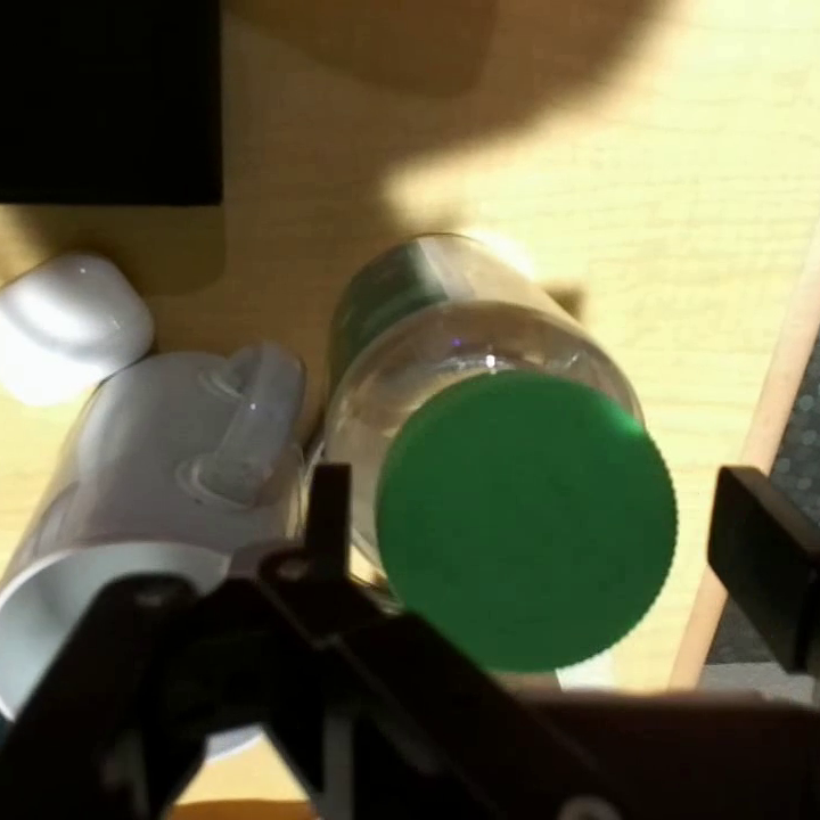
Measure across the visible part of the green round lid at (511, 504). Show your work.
True size ≈ 5.8 cm
Opposite edges: (407, 423), (646, 610)
Size in the image = sqrt((646 - 407)^2 + (610 - 423)^2) = 303 px
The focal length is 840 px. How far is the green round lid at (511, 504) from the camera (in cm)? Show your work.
Distance = focal length * true size / size in the image = 840 * 5.8 / 303 = 16.1 cm
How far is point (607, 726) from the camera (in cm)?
9.2
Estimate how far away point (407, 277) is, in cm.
25.0
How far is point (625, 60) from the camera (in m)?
0.28
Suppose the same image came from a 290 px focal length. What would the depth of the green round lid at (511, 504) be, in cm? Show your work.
Distance = focal length * true size / size in the image = 290 * 5.8 / 303 = 5.6 cm
